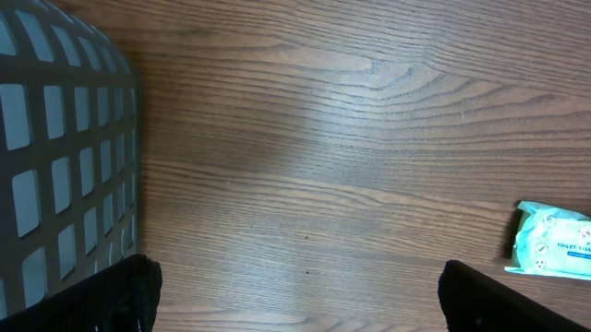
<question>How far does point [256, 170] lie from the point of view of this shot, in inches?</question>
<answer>11.6 inches</answer>
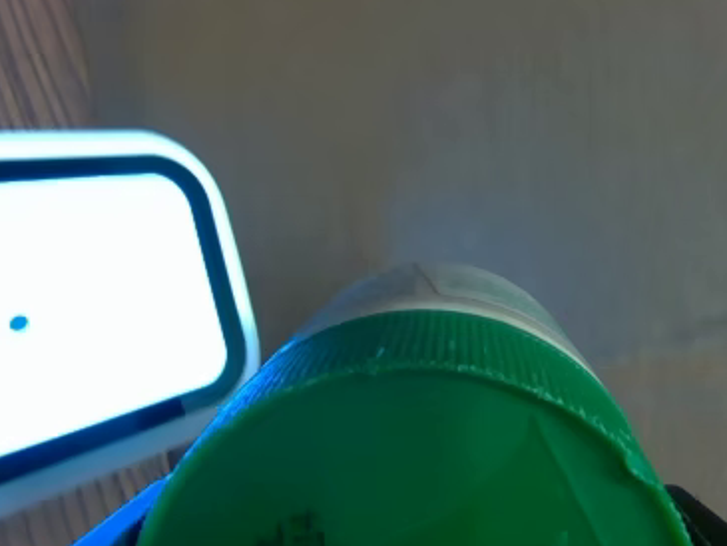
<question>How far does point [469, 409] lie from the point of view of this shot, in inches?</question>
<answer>2.6 inches</answer>
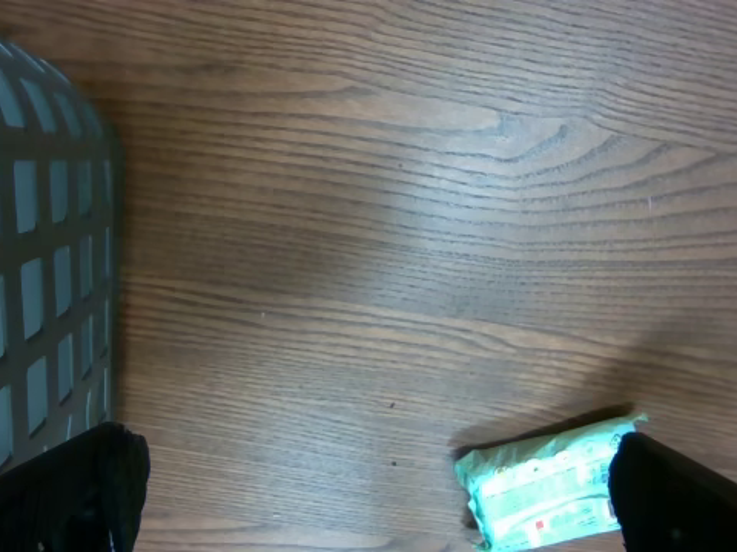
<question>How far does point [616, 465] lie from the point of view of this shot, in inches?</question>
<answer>3.7 inches</answer>
